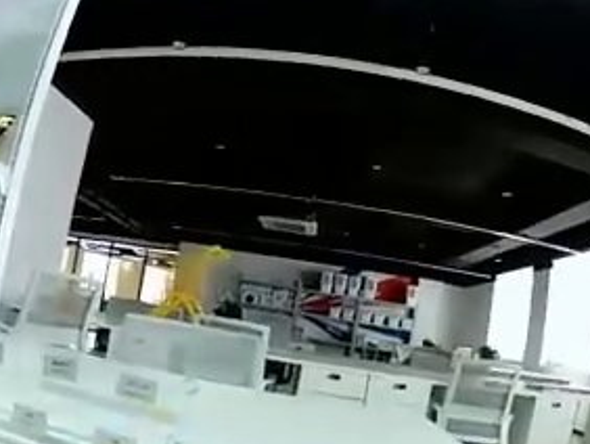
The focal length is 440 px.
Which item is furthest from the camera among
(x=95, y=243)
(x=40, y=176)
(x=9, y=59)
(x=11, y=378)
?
(x=95, y=243)

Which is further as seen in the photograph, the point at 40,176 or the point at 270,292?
the point at 270,292

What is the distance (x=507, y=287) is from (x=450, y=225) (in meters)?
1.170

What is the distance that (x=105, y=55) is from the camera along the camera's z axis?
301.0 cm

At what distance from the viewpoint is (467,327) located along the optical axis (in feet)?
17.441

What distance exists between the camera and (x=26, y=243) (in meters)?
3.021

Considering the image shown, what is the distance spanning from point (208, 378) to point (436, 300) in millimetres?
4702

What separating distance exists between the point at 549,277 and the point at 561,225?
69.2cm

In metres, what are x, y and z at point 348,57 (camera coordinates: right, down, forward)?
(0.419, -1.150, 2.945)

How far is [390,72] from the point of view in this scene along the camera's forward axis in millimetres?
2918

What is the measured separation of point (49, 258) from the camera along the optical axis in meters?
3.357

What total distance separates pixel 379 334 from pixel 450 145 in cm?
246.4

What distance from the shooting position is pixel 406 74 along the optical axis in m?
2.888

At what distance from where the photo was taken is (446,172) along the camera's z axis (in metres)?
4.359

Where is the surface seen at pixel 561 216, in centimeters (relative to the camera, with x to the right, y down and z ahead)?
(326.9, -18.7, 462.4)

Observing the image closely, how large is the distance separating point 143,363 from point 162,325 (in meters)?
0.135

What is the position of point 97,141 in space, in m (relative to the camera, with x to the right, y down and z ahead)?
(-2.202, -0.981, 4.624)

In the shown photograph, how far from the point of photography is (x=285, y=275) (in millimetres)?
5405

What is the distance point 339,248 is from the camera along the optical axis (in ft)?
18.217

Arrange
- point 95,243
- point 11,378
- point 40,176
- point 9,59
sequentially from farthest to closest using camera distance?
point 95,243
point 40,176
point 9,59
point 11,378

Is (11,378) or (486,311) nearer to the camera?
(11,378)

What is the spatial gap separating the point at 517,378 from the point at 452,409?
461mm
